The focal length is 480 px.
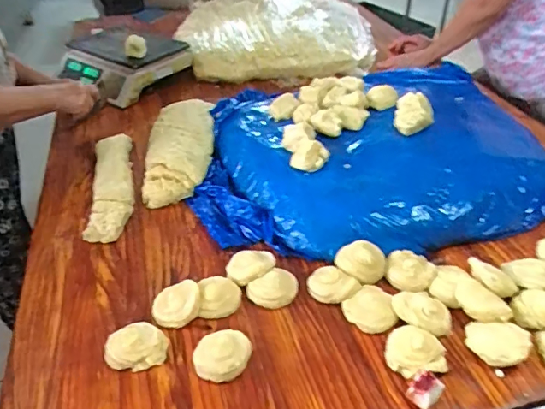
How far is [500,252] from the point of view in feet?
2.838

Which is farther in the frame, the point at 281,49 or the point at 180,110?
the point at 281,49

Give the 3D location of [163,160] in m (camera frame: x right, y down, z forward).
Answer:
(-0.230, -0.093, 1.011)

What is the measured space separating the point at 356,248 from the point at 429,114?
40.4 cm

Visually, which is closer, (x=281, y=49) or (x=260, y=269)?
(x=260, y=269)

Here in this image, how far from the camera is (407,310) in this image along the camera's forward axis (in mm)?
733

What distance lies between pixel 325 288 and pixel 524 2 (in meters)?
1.008

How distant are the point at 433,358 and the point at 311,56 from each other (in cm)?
109.6

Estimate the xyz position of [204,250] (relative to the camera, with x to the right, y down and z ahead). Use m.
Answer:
(-0.126, 0.084, 0.882)

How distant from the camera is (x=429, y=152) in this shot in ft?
3.221

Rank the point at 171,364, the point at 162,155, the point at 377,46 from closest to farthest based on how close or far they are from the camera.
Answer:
the point at 171,364
the point at 162,155
the point at 377,46

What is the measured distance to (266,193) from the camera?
94.8 cm

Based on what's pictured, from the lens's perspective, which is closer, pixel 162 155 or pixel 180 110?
pixel 162 155

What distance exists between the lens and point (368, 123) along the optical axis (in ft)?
3.565

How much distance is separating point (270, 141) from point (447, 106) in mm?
479

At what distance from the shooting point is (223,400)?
0.655m

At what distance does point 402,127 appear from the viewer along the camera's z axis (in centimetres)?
103.4

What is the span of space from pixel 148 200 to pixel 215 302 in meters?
0.334

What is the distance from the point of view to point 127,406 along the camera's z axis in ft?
2.108

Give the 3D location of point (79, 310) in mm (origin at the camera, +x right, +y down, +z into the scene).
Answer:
(-314, 173, 780)

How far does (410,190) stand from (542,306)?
0.293 m

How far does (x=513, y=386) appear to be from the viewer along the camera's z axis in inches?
25.85

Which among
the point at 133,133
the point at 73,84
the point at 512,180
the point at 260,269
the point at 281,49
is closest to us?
the point at 260,269
